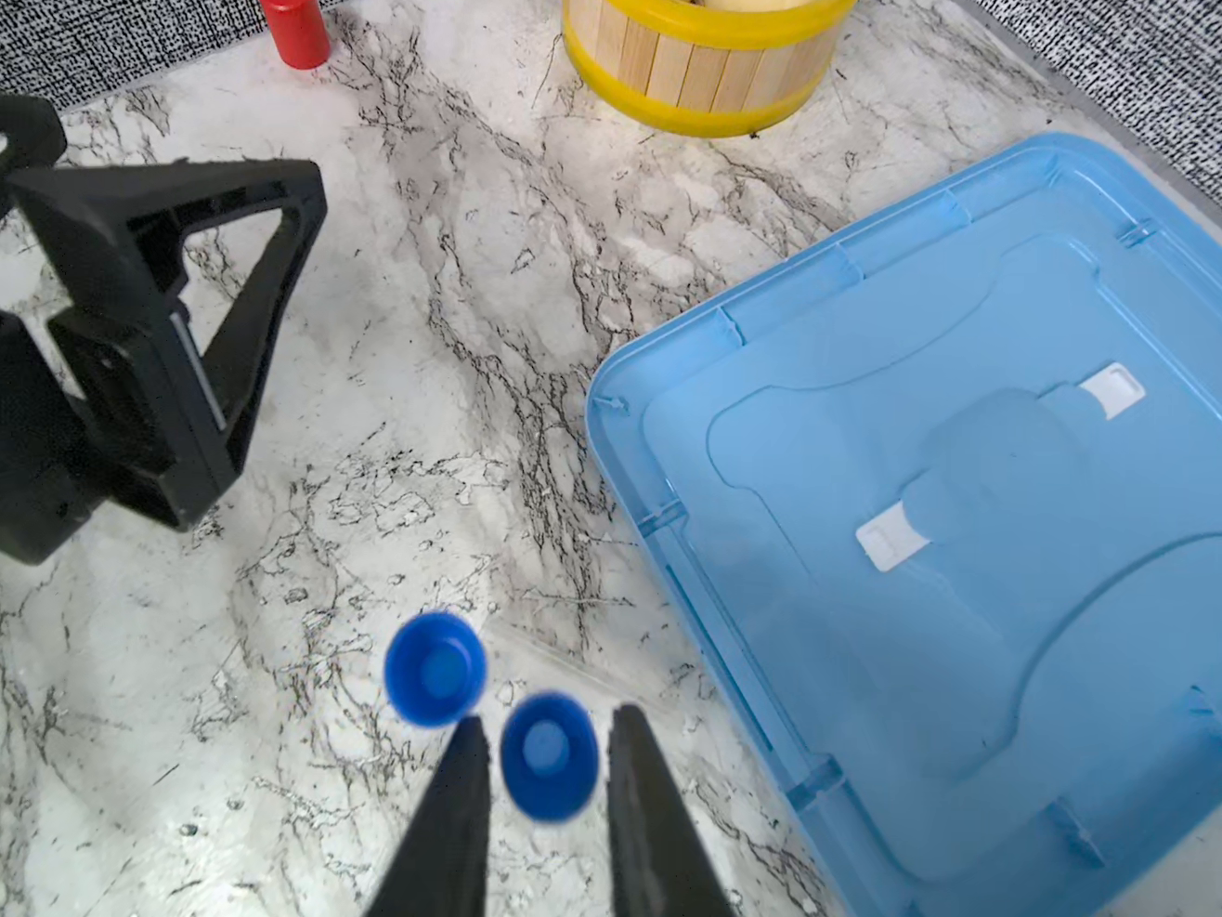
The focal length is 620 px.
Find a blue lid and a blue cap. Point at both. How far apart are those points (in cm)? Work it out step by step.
Blue lid: pixel (1044, 523), depth: about 26.9 cm
Blue cap: pixel (437, 651), depth: about 9.9 cm
Offset across the image: about 23.5 cm
Depth offset = 26.9 - 9.9 = 17.0 cm
Distance = sqrt(offset across the image^2 + depth offset^2) = sqrt(23.5^2 + 17.0^2) = 29.0 cm
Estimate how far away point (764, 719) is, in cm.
23.6
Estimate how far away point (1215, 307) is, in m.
0.314
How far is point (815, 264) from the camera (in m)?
0.307
